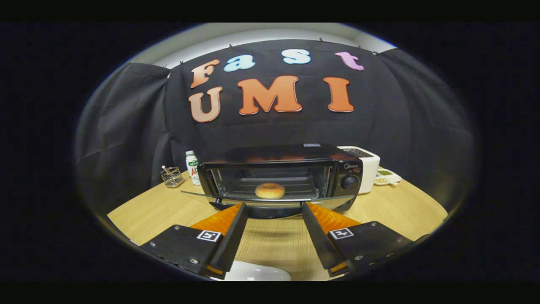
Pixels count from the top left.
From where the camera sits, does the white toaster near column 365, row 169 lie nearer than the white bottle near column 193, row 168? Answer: yep
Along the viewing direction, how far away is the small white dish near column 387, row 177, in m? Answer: 0.458 m
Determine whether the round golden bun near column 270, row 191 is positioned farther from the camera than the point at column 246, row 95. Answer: nope
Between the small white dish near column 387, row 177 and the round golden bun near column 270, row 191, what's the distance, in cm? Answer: 53.5 cm
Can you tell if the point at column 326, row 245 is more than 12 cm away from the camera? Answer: nope
